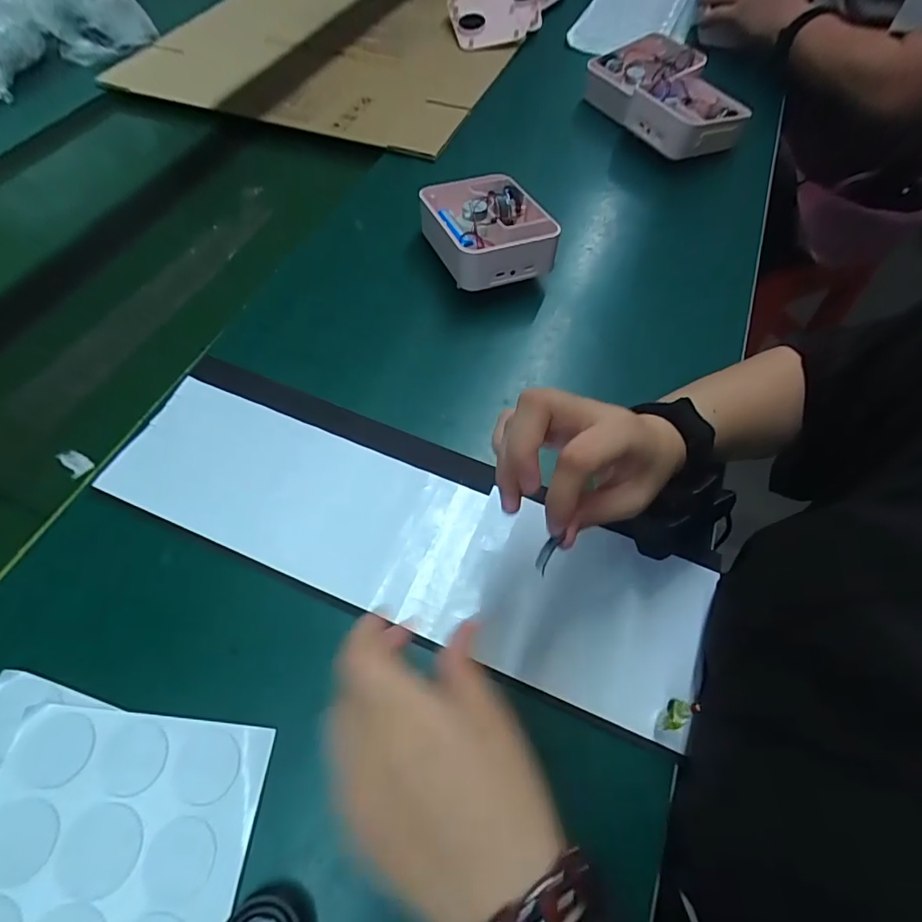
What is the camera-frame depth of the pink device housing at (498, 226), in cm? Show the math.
Opposite edges: (421, 232), (560, 232)
Physical size across the view ≈ 13.6 cm
Size in pixels = 560 − 421 = 139 px
Focal length ≈ 500 px
Distance = focal length × physical size ÷ size in pixels = 500 × 13.6 ÷ 139 = 48.9 cm
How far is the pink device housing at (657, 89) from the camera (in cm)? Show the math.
Opposite edges: (597, 56), (729, 149)
Physical size across the view ≈ 20.5 cm
Size in pixels = √((729 − 597)² + (149 − 56)²) = 161 px
Distance = focal length × physical size ÷ size in pixels = 500 × 20.5 ÷ 161 = 63.7 cm
